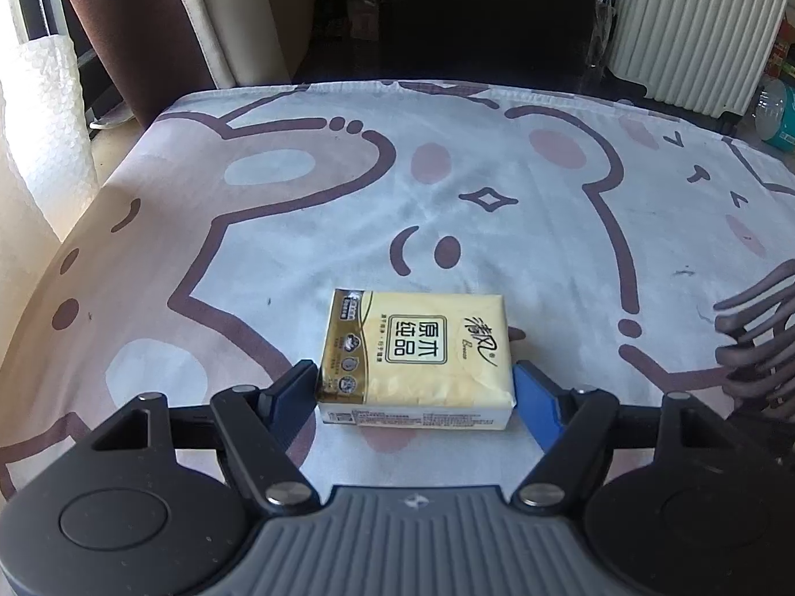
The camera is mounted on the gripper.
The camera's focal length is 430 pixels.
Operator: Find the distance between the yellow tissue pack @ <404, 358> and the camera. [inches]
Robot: approx. 5.9 inches
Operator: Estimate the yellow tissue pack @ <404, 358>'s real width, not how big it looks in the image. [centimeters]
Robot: approx. 6.7 centimeters
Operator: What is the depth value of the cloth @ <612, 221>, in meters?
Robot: approx. 0.267 meters
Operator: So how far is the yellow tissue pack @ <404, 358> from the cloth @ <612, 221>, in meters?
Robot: approx. 0.191 meters
